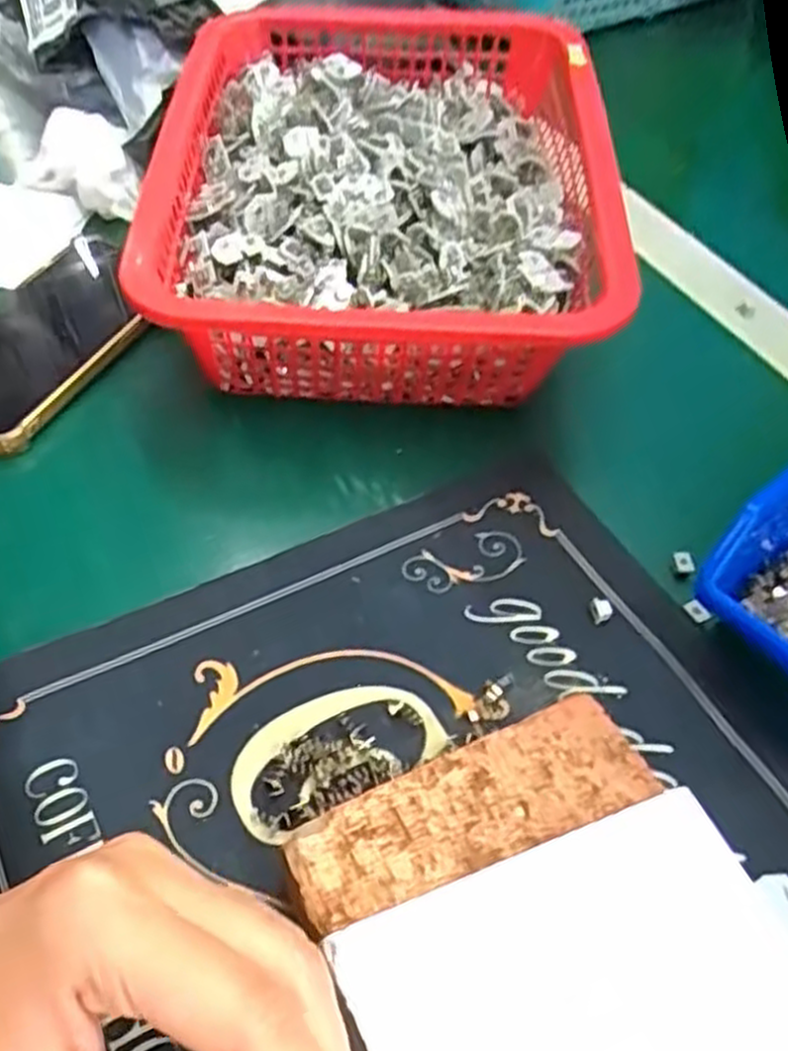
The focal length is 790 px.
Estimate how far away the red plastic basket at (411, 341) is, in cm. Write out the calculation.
Opposite edges: (119, 273), (640, 273)
Actual span ≈ 27.3 cm
Apparent span = 640 − 119 = 521 px
Distance from the camera = focal length × actual span / apparent span = 790 × 27.3 / 521 = 41.4 cm
